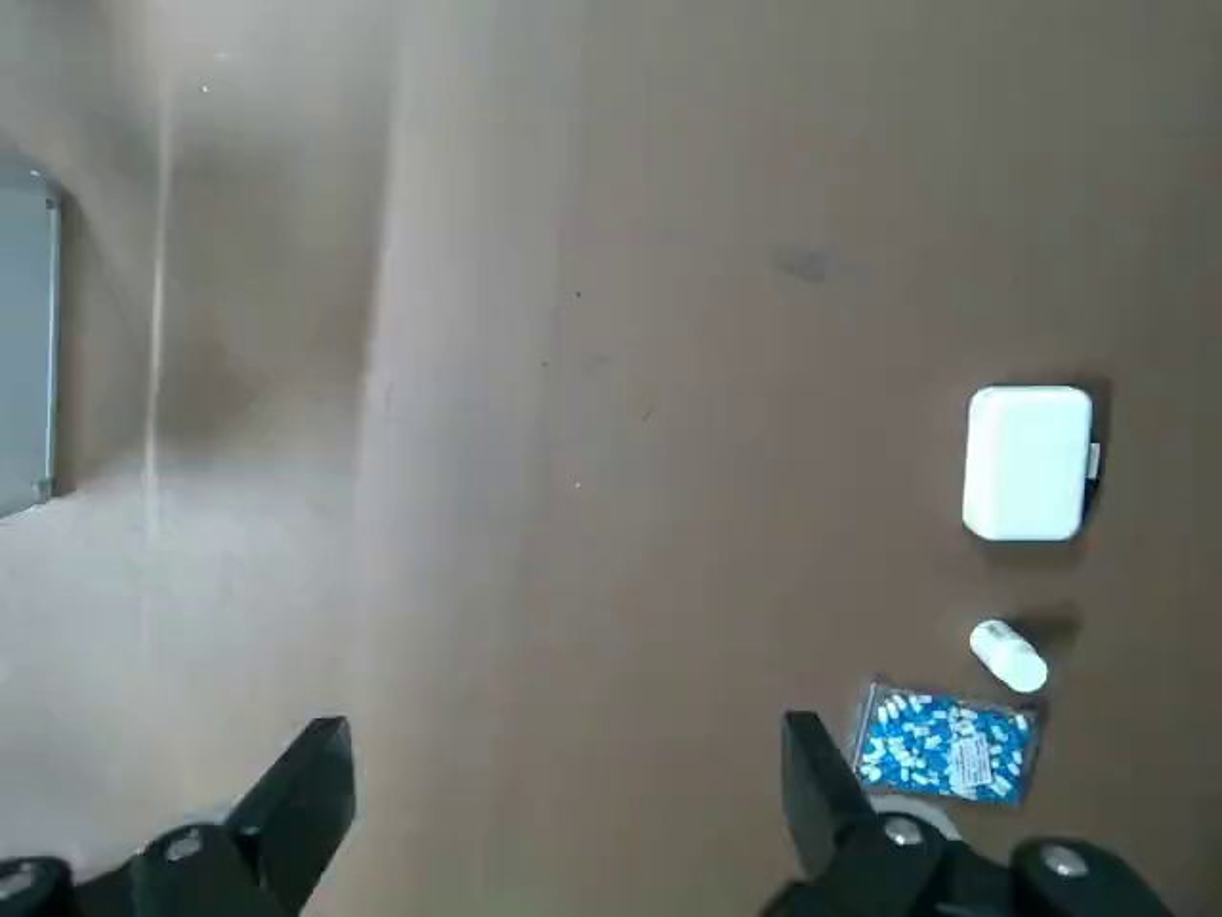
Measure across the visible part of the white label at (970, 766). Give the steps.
True span ≈ 4.3 cm
Opposite edges: (968, 738), (972, 790)
Span in pixels = √((972 − 968)² + (790 − 738)²) = 52 px
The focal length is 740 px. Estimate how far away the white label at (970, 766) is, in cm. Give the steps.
Distance from the camera = focal length × true span ÷ span in pixels = 740 × 4.3 ÷ 52 = 61.2 cm
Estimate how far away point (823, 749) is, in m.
0.120
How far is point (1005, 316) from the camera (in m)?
0.523
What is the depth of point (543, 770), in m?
0.608
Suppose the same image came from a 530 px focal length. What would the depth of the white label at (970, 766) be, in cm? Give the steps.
Distance from the camera = focal length × true span ÷ span in pixels = 530 × 4.3 ÷ 52 = 43.8 cm
